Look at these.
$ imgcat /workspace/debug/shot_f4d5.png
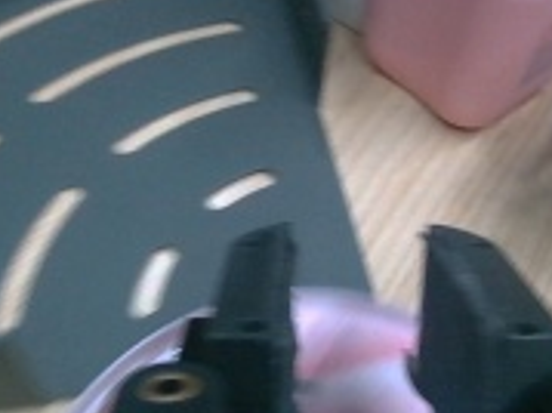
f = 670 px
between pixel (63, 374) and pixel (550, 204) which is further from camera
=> Pixel (550, 204) sits farther back.
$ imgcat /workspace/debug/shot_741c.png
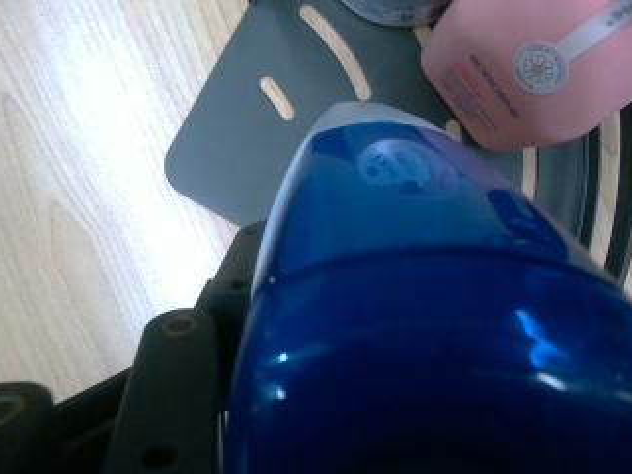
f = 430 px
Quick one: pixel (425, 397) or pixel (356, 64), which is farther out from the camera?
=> Looks like pixel (356, 64).
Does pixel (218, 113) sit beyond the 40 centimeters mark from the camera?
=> No
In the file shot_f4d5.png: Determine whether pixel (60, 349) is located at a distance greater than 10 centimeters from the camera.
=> Yes
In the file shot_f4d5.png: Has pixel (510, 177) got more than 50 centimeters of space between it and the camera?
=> No
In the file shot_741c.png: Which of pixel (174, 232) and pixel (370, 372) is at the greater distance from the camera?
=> Pixel (174, 232) lies farther out.
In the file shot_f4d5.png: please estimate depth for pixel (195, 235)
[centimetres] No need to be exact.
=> 22 centimeters or so.
